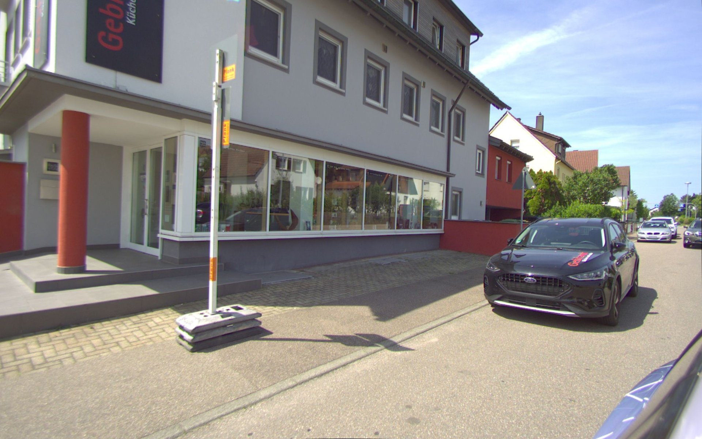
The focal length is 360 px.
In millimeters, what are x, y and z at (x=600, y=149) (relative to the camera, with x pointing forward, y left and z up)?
(47865, -33521, 8299)

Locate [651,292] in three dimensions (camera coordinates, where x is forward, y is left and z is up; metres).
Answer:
(7.40, -6.23, -1.51)

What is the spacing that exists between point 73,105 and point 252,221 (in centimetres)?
469

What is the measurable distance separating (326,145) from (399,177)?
3.61 metres

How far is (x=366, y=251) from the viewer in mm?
10486

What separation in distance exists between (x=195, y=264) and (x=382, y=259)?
16.7 feet

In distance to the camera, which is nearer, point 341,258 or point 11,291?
point 11,291

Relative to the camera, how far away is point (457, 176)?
14859 millimetres

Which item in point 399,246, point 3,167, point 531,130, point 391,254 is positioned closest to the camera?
point 3,167

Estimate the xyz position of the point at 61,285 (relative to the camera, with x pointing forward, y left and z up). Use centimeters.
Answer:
(493, 387, -91)

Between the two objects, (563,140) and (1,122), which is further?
(563,140)

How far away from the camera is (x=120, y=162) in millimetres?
8284

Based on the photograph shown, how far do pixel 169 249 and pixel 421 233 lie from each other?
8551mm

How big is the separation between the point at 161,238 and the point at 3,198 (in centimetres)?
325

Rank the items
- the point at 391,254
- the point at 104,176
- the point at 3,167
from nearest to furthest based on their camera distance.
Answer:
1. the point at 3,167
2. the point at 104,176
3. the point at 391,254

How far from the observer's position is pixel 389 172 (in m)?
10.9

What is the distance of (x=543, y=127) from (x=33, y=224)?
38.6 metres

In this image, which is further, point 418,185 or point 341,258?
point 418,185

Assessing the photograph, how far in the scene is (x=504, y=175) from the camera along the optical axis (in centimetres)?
1920

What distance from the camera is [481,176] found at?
16.8 m

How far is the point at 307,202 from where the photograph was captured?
872 cm

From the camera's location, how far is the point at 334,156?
30.0ft

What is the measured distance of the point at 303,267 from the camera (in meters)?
8.49
